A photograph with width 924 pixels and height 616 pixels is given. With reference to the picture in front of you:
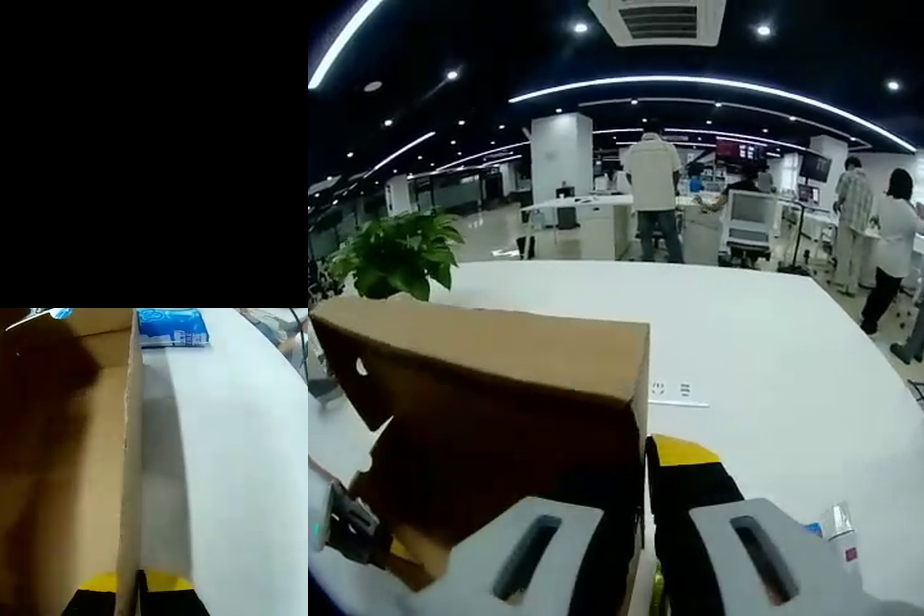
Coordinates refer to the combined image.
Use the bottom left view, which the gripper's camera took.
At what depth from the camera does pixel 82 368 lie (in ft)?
0.693

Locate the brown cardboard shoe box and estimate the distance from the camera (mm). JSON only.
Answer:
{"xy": [70, 439], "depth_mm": 168}

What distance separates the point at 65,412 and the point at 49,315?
115 mm

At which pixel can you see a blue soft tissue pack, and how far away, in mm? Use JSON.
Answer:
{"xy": [171, 323], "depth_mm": 214}

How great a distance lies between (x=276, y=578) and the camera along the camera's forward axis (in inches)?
4.19

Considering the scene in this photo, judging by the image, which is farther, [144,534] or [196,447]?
[196,447]

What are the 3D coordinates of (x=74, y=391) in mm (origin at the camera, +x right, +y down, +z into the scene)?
(-83, -78, 199)

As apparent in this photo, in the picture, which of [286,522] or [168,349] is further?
[168,349]

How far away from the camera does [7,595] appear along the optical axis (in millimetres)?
101

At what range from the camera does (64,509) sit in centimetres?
13.6

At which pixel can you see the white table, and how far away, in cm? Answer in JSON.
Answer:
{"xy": [244, 496], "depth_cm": 13.9}

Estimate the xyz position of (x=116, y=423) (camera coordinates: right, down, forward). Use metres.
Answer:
(-0.032, -0.034, 0.174)

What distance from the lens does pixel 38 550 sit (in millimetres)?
121

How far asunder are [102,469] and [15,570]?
0.107 meters

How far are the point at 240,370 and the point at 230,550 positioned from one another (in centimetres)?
20.5

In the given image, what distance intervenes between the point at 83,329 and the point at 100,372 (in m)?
0.056

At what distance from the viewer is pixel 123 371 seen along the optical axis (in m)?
0.212

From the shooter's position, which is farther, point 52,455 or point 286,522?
point 52,455

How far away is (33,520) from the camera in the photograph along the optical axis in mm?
132

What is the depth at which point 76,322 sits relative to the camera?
16.3cm
